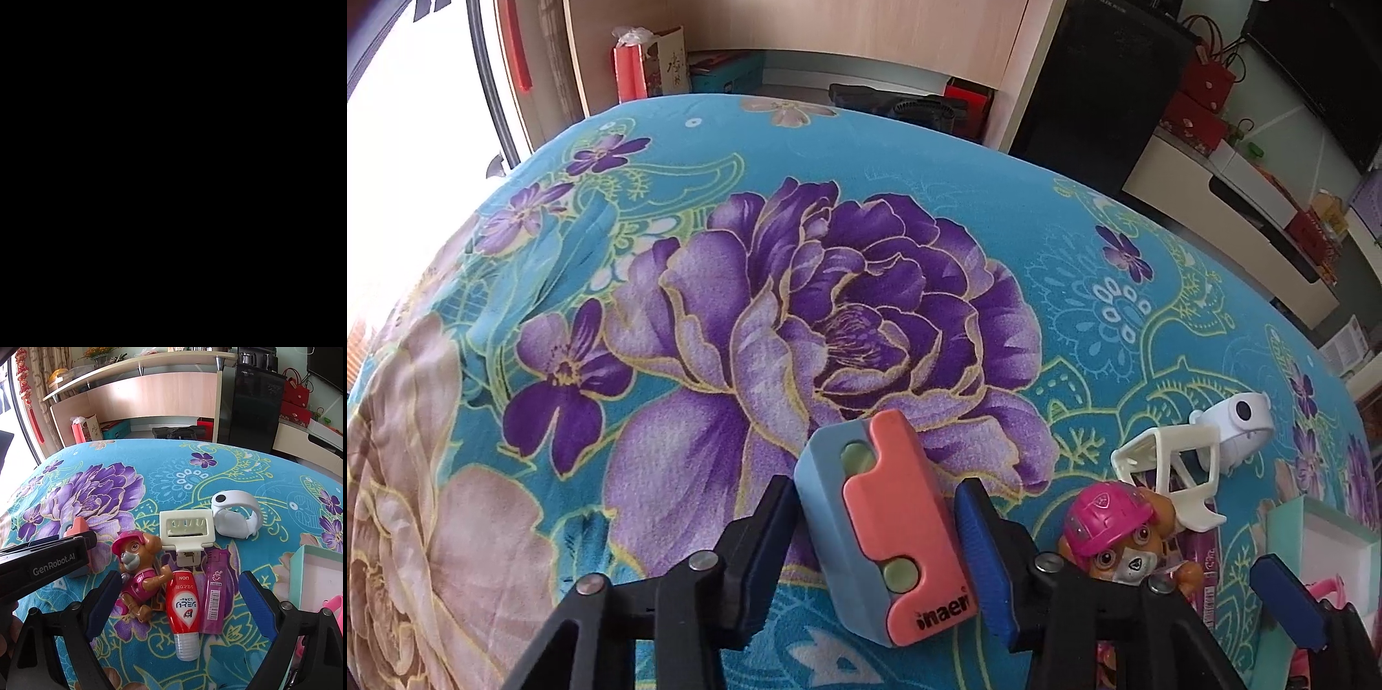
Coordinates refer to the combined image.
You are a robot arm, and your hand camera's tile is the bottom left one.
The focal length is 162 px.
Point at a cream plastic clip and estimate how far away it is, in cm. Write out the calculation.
Location: (186, 529)
Edges: (186, 509), (189, 566)
Size in the image = √((189 − 186)² + (566 − 509)²) = 57 px
Actual size ≈ 5.4 cm
Depth = focal length × actual size / size in the image = 162 × 5.4 / 57 = 15.3 cm
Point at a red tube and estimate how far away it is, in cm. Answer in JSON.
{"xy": [184, 608], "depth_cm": 11.3}
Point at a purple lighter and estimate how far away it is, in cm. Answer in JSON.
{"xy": [214, 592], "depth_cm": 12.7}
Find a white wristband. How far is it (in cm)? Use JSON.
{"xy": [235, 516], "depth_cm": 16.8}
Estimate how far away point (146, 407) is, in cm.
106.2
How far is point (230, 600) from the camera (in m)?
0.131
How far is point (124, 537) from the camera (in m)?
0.127
